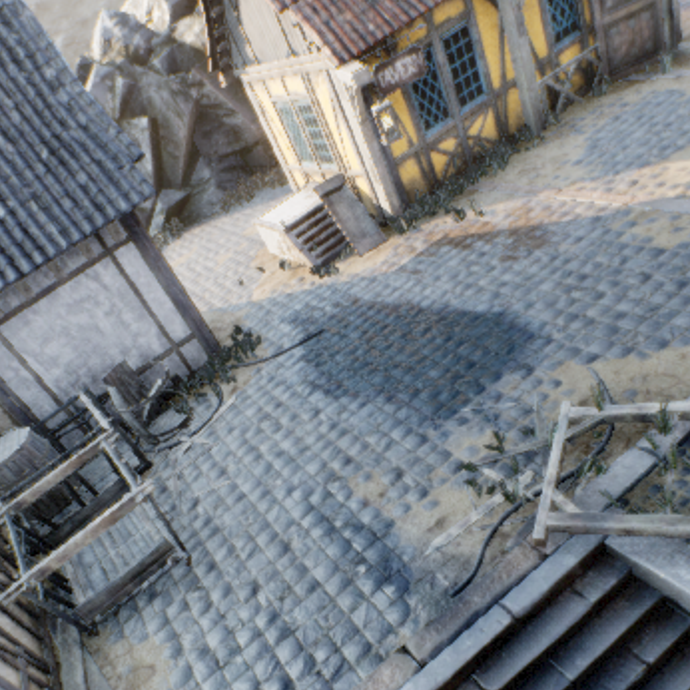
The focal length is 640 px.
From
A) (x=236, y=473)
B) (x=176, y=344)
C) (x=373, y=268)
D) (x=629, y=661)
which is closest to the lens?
(x=629, y=661)

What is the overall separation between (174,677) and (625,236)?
26.0ft

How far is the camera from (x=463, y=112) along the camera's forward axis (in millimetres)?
12769

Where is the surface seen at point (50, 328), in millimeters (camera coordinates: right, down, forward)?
(-4401, -184, 9680)

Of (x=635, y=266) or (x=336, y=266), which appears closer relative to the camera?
(x=635, y=266)

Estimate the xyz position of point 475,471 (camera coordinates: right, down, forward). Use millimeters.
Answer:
(1359, 1346, 6511)

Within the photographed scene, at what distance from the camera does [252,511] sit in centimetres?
746

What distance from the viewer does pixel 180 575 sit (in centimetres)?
703

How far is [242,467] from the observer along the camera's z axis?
326 inches

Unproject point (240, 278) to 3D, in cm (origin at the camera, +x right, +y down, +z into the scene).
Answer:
(-216, -126, 1353)

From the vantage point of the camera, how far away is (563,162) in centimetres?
1187

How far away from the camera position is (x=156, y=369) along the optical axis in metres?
10.6

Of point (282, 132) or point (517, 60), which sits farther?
point (282, 132)

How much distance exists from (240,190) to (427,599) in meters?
15.3

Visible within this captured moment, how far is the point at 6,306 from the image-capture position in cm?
932

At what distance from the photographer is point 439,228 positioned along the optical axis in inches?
465

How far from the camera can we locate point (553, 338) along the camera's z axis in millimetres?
7870

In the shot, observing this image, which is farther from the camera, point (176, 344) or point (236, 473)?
point (176, 344)

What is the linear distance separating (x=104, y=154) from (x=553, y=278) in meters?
6.29

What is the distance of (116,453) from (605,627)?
19.4 ft

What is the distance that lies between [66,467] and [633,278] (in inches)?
296

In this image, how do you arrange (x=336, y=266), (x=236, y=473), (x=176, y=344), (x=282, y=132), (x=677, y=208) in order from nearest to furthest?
(x=236, y=473) < (x=677, y=208) < (x=176, y=344) < (x=336, y=266) < (x=282, y=132)

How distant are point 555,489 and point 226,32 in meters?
11.9
